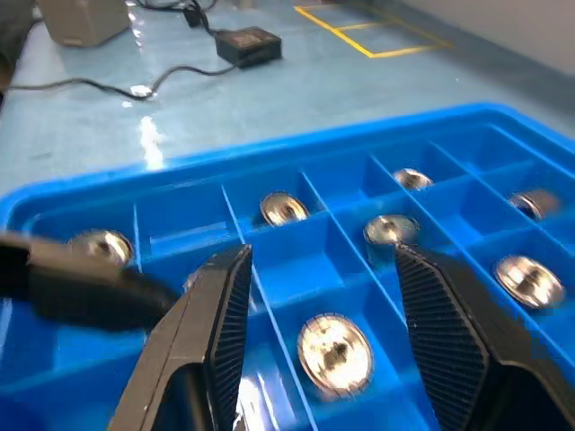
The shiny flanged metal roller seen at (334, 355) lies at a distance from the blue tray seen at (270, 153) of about 13 centimeters.
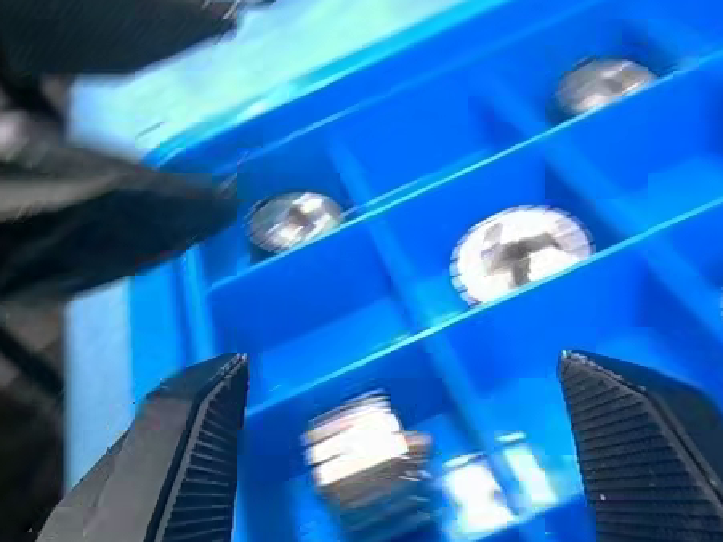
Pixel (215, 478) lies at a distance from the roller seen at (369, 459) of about 6 centimeters.
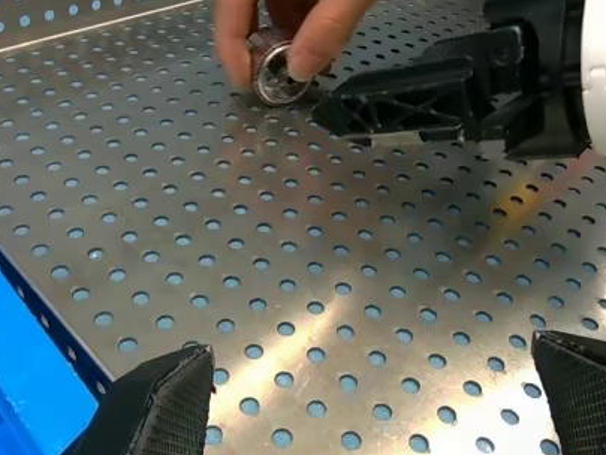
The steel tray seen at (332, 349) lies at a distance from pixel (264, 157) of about 12 centimeters.
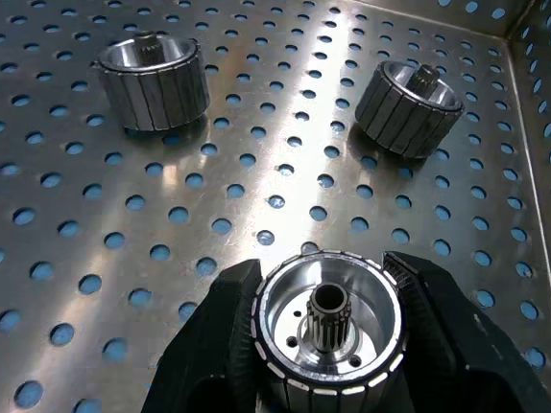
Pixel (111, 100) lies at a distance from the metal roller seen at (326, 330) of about 12 centimeters.
